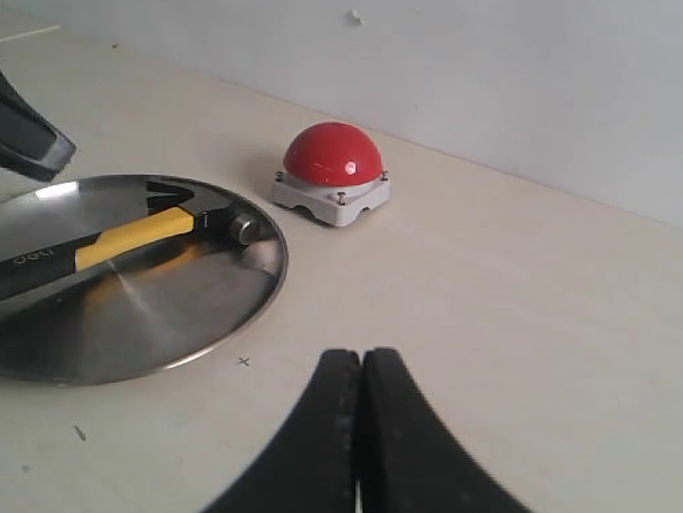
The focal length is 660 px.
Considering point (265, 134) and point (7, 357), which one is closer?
point (7, 357)

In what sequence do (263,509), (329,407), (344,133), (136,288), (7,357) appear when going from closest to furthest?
(263,509), (329,407), (7,357), (136,288), (344,133)

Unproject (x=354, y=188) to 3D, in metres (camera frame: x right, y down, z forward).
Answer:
(0.012, -0.060, 0.586)

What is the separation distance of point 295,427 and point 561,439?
0.367 m

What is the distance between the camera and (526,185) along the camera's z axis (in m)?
0.692

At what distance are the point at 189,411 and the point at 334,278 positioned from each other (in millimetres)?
167

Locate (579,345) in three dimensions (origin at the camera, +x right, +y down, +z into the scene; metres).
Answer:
(0.174, 0.065, 0.489)

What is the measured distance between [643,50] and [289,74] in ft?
1.406

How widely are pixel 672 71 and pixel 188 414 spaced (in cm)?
48.5

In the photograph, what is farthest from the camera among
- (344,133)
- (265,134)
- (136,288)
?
(265,134)

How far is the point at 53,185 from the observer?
1.930ft

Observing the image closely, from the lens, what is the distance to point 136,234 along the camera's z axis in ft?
1.672

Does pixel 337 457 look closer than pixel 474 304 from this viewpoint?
Yes

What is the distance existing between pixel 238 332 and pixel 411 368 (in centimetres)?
12.1

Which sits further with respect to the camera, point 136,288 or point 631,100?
point 631,100

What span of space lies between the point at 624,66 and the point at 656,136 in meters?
0.072

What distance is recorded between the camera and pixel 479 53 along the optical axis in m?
0.666

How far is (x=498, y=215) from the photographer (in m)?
0.639

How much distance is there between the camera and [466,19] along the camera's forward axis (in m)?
0.657

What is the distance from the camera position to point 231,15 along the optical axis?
84.0 centimetres

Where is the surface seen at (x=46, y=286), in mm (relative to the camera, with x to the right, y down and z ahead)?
(-218, 22, 500)

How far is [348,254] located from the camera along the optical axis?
0.567 metres

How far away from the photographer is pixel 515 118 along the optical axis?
678mm
